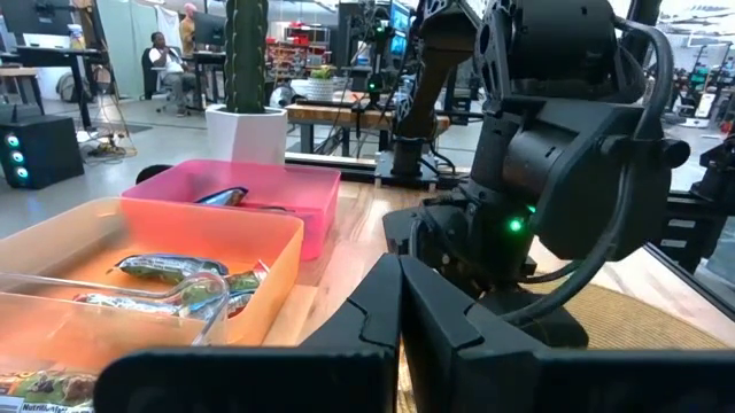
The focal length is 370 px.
As seen in the photo, which lies farther from the camera: pixel column 422, row 287 or pixel column 534, row 152? Use a full sentence. -> Measured from the camera, the farther of pixel column 422, row 287 and pixel column 534, row 152 is pixel column 534, row 152.
How far back from the lens is pixel column 254, row 43 (cm)? Use a full sentence. -> Pixel column 254, row 43 is at a depth of 60.7 centimetres.
Which has the lower depth value, pixel column 55, row 47 or pixel column 350, row 358? Use a full sentence. -> Of the two, pixel column 55, row 47 and pixel column 350, row 358, the one nearest the camera is pixel column 350, row 358.
